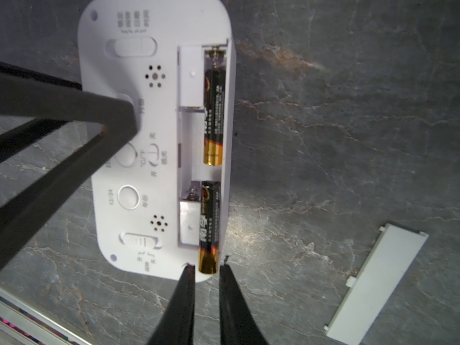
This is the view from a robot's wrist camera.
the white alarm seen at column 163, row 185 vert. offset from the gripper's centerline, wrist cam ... 3.5 cm up.
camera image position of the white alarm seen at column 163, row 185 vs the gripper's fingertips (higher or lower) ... Higher.
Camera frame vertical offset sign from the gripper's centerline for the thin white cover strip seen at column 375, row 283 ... Down.
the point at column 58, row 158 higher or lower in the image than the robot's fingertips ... Higher.
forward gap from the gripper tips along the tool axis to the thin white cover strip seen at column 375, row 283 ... 2.7 cm.
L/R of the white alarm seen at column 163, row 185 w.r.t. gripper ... Left.
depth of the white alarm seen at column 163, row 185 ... 10.2 cm.
